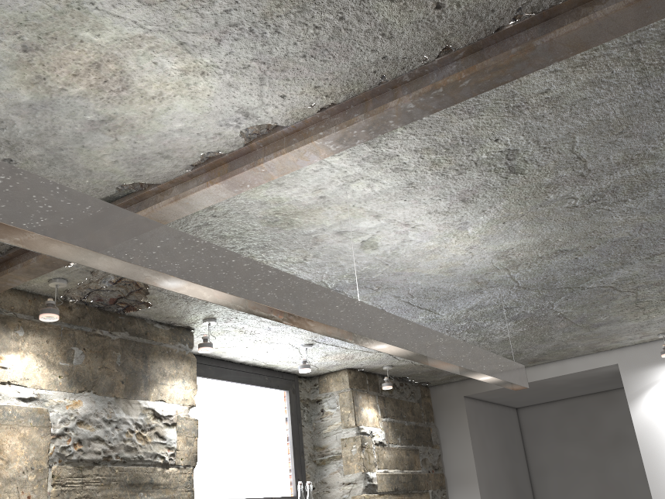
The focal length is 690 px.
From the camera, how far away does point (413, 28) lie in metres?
1.58

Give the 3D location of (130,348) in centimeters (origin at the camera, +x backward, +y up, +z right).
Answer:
(-330, -47, -97)

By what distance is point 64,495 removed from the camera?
279 cm

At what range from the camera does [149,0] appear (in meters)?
1.42

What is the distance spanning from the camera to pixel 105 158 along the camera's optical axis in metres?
1.98

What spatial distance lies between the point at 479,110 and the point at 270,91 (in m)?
0.60

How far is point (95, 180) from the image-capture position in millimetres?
2094

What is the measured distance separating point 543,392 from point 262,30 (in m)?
5.40

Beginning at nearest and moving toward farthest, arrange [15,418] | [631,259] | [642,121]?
[642,121] < [15,418] < [631,259]

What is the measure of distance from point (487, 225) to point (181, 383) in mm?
1778

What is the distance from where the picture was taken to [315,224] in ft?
8.40

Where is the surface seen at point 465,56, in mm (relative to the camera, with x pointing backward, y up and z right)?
(-1685, 473, 328)

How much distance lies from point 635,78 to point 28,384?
2.48 metres

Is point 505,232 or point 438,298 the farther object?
point 438,298

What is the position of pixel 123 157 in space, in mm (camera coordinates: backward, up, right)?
(-1989, 265, -605)

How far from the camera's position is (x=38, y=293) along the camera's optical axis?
295 centimetres

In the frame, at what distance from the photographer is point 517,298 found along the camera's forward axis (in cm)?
375

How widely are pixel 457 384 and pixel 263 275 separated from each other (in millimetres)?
4538

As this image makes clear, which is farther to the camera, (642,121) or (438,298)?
(438,298)

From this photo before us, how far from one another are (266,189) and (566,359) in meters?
4.00

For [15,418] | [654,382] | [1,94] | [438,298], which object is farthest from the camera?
[654,382]

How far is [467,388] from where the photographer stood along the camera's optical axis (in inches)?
232

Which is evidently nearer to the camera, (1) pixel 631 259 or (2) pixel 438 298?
(1) pixel 631 259
